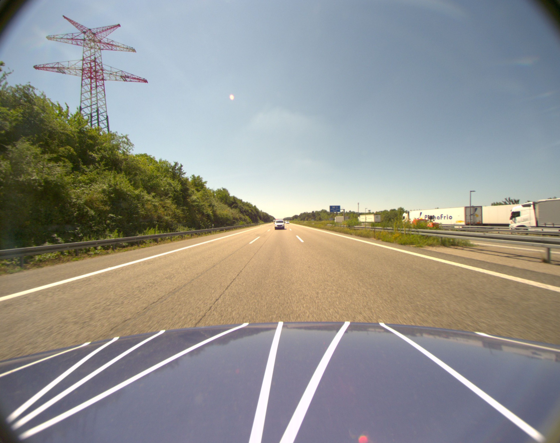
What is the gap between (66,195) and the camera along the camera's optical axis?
480 inches

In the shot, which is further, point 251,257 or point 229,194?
point 229,194

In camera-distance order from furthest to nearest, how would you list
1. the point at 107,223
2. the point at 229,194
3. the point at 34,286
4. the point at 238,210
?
the point at 229,194 > the point at 238,210 > the point at 107,223 > the point at 34,286

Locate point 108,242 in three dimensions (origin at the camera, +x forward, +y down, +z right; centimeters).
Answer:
(1079, 104, -945)

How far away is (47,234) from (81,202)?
10.7 feet

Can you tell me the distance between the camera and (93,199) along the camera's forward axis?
13.6 m

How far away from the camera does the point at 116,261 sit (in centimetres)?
909

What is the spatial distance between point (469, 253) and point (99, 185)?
25.6 metres

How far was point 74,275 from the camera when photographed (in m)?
6.73

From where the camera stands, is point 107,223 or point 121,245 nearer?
point 121,245

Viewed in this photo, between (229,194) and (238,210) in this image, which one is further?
(229,194)

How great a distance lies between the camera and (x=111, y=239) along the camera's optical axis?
13.2m

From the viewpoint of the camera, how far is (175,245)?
1468 centimetres

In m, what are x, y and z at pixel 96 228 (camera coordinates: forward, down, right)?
(12.84, 0.33, -12.08)

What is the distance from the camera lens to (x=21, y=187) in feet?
32.6

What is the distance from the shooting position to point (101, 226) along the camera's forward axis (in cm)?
1355

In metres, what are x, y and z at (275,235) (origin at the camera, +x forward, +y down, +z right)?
(21.69, 1.32, -0.58)

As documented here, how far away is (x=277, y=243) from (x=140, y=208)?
44.1ft

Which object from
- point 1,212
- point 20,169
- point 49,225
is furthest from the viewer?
point 49,225

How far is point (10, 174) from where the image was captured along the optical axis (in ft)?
30.7

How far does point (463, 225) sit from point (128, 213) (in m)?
41.4

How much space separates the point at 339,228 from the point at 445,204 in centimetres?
2442

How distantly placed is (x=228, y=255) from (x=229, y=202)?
5501 cm
